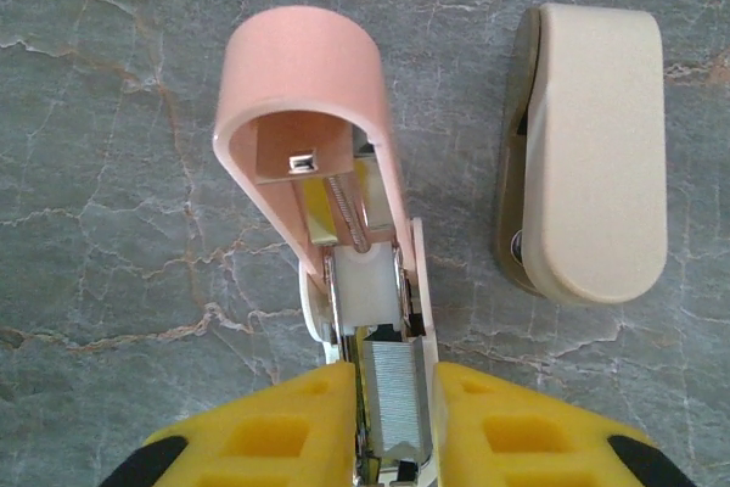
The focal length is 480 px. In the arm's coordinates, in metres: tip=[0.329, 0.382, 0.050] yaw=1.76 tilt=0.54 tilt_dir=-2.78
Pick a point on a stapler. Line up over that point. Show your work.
Stapler: pixel (303, 78)
Spot straight below the gripper: (401, 371)
Error right in the picture ≈ -0.006 m
Error up in the picture ≈ 0.046 m
Picture right, in the arm's axes = (cos(yaw), sin(yaw)) = (cos(1.76), sin(1.76)) = (-0.188, 0.982)
Picture up, in the arm's axes = (-sin(yaw), cos(yaw)) = (-0.982, -0.188)
Move = error right × picture right + error up × picture up = -0.006 × (-0.188, 0.982) + 0.046 × (-0.982, -0.188) = (-0.044, -0.015) m
Goal = tip + move = (0.329, 0.382) + (-0.044, -0.015) = (0.285, 0.367) m
Distance to move = √((-0.044)² + (-0.015)²) = 0.046 m
Lined up before moving (within 0.02 m)? 0.046 ≥ 0.02, so no
